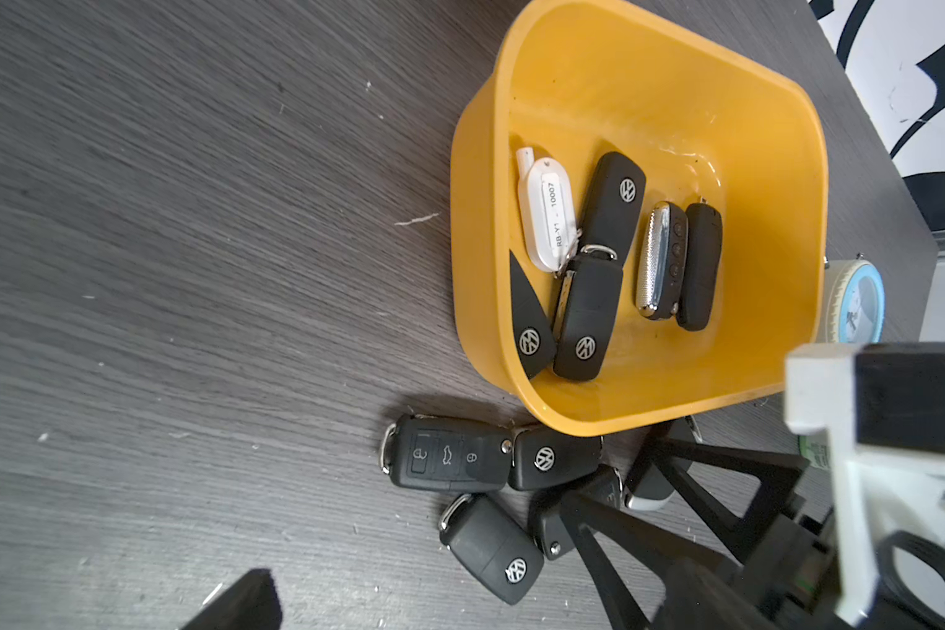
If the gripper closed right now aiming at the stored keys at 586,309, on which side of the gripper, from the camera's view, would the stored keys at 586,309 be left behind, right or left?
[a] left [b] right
b
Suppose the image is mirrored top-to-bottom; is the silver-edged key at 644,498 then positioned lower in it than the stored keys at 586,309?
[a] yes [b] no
b
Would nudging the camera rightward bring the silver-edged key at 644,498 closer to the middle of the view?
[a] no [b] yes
b
